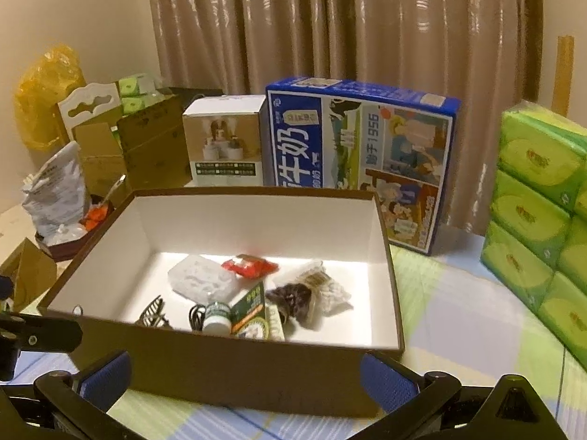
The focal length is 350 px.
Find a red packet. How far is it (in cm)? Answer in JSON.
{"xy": [249, 266], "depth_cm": 45.2}
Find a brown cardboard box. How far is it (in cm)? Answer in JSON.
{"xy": [247, 381], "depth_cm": 29.6}
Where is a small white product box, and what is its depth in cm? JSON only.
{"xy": [226, 145], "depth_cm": 56.0}
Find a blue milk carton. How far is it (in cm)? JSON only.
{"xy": [359, 150], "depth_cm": 45.4}
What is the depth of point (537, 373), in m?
0.298
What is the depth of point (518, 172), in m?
0.328
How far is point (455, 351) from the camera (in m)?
0.351
